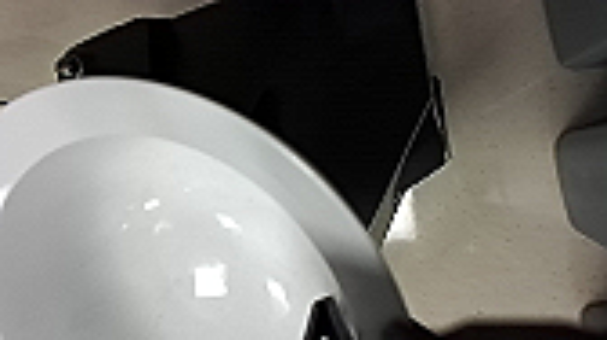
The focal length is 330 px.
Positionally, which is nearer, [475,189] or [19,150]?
[19,150]

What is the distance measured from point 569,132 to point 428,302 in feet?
1.358

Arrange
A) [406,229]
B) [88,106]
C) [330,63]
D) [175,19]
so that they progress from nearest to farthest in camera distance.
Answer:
[88,106] → [330,63] → [175,19] → [406,229]

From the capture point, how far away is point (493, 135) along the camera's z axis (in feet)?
2.041

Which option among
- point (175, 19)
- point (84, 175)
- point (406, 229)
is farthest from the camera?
point (406, 229)

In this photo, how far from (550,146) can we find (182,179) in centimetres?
67.4

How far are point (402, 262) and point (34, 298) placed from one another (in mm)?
646

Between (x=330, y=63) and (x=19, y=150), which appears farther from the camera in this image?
(x=330, y=63)

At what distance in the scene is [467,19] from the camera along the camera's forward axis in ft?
2.048

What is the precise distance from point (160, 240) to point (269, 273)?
0.194ft

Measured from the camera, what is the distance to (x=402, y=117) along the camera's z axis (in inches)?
14.99

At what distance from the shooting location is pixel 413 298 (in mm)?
687

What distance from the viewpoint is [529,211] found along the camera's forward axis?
2.006 ft

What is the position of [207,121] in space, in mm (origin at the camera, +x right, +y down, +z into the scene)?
(-35, -18, 120)

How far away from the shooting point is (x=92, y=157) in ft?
0.486

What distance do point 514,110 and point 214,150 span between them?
2.136 feet

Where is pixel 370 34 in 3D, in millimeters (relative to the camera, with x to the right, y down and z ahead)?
(84, -169, 406)

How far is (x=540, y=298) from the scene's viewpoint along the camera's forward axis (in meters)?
0.613

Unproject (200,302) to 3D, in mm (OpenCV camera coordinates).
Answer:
(-52, 67, 165)

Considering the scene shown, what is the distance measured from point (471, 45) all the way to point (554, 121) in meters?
0.204

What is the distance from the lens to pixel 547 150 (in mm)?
596

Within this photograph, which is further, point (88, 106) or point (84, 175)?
point (84, 175)

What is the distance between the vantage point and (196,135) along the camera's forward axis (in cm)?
12.9
